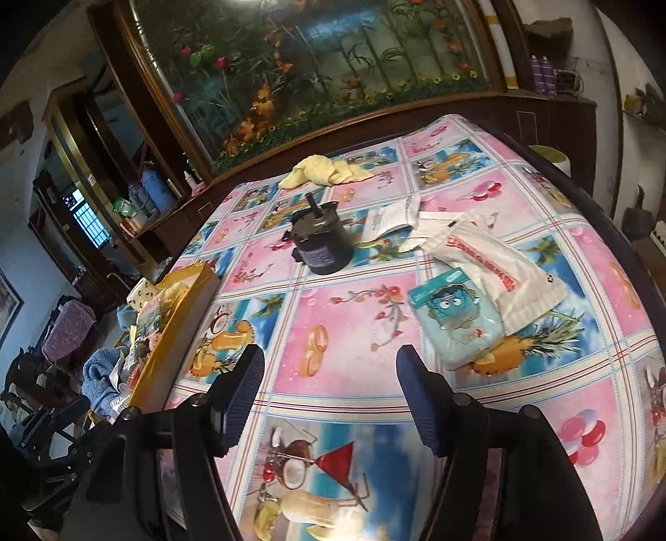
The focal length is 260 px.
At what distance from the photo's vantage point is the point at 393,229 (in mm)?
286

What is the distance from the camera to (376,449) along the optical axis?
0.466 ft

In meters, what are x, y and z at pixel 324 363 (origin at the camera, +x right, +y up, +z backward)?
(-0.005, -0.069, -0.209)

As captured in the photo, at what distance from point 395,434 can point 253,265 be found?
1.002 ft

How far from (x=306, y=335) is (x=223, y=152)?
1543mm

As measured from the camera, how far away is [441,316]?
0.572 feet

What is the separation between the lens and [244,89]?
3.432 ft

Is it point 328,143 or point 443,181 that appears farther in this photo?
point 328,143

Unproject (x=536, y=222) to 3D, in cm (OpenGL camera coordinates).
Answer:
(21.0, 6.1, -19.3)

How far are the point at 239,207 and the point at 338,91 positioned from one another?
942 millimetres

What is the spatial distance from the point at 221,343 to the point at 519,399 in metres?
0.298

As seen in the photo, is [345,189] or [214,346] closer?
[214,346]

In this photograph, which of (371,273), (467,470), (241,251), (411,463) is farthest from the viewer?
(241,251)

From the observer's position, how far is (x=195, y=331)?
313 mm

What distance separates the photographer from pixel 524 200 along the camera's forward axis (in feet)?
0.712

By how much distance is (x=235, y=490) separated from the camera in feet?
0.475

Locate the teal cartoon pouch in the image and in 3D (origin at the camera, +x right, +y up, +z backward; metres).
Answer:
(453, 322), at (0.088, -0.029, -0.166)

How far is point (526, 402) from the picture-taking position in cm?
11.7

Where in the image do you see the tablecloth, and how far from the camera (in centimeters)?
(333, 325), 23.6 centimeters
